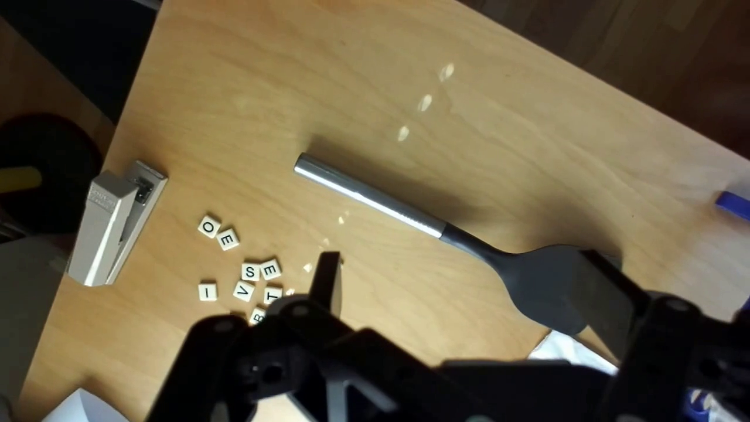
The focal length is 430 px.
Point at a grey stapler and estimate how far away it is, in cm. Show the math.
Location: (113, 223)
Opposite edges: (77, 280), (140, 161)
Size in the image = √((140 - 77)² + (280 - 161)²) = 135 px
Physical size ≈ 13.6 cm
Distance = focal length × physical size / size in the image = 430 × 13.6 / 135 = 43.3 cm
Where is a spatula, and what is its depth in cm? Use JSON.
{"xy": [375, 200], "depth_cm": 41.1}
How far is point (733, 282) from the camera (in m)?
0.412
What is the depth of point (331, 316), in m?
0.113
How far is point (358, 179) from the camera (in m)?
0.430
